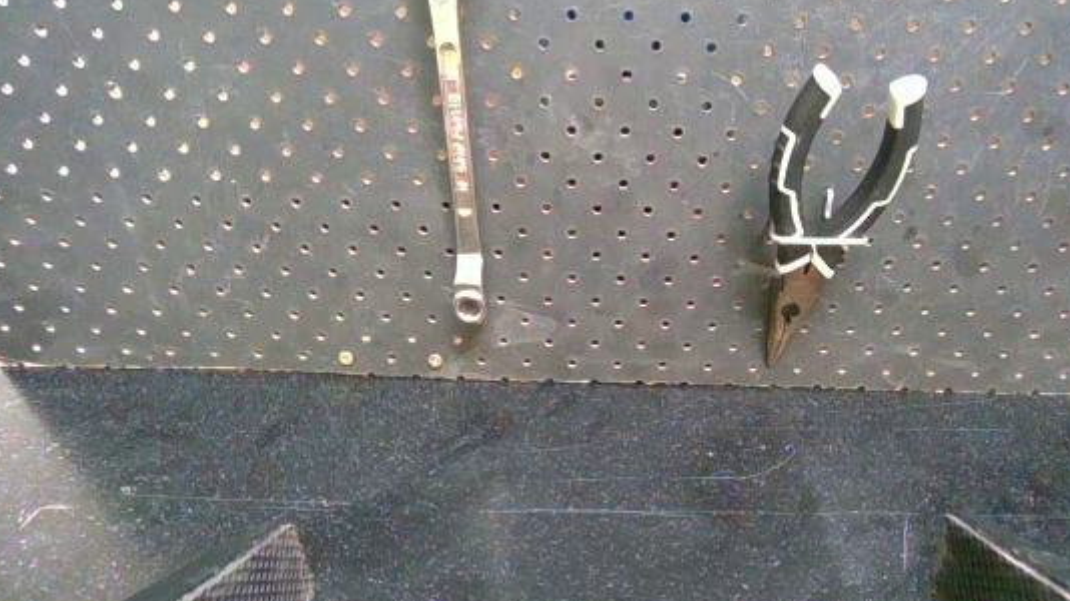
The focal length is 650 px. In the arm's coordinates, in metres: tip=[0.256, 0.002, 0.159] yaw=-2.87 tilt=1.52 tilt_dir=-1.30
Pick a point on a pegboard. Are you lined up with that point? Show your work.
Pegboard: pixel (219, 199)
Spot straight below the gripper: below the picture
Offset right in the picture ≈ -0.213 m
Offset up in the picture ≈ 0.240 m
Picture right, in the arm's axes = (cos(yaw), sin(yaw)) = (cos(-2.87), sin(-2.87)) = (-0.963, -0.268)
Picture up, in the arm's axes = (-sin(yaw), cos(yaw)) = (0.268, -0.963)
Move = offset right * picture right + offset up * picture up = -0.213 * (-0.963, -0.268) + 0.240 * (0.268, -0.963) = (0.269, -0.174) m
Goal = tip + move = (0.256, 0.002) + (0.269, -0.174) = (0.525, -0.172) m
Length of the move = sqrt(0.269^2 + (-0.174)^2) = 0.320 m
Lined up (within 0.02 m)? 0.320 >= 0.02, so no
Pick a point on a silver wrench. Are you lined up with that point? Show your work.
Silver wrench: pixel (459, 141)
Spot straight below the gripper: below the picture
Offset right in the picture ≈ -0.084 m
Offset up in the picture ≈ 0.236 m
Picture right, in the arm's axes = (cos(yaw), sin(yaw)) = (cos(-2.87), sin(-2.87)) = (-0.963, -0.268)
Picture up, in the arm's axes = (-sin(yaw), cos(yaw)) = (0.268, -0.963)
Move = offset right * picture right + offset up * picture up = -0.084 * (-0.963, -0.268) + 0.236 * (0.268, -0.963) = (0.144, -0.205) m
Goal = tip + move = (0.256, 0.002) + (0.144, -0.205) = (0.400, -0.203) m
Length of the move = sqrt(0.144^2 + (-0.205)^2) = 0.251 m
Lined up (within 0.02 m)? 0.251 >= 0.02, so no
